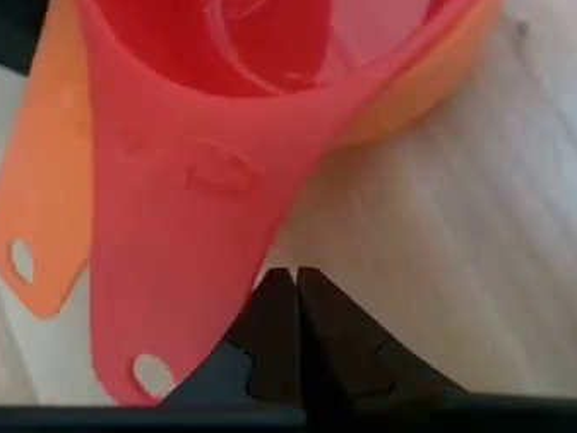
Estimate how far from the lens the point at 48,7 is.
111 millimeters from the camera.

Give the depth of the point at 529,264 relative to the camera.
126 millimeters.

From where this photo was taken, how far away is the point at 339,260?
I'd estimate 138 millimeters.

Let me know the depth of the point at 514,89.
Looks like 128 millimeters.

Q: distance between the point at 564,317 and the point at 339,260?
About 49 millimeters.

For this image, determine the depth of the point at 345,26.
I'd say 129 millimeters.

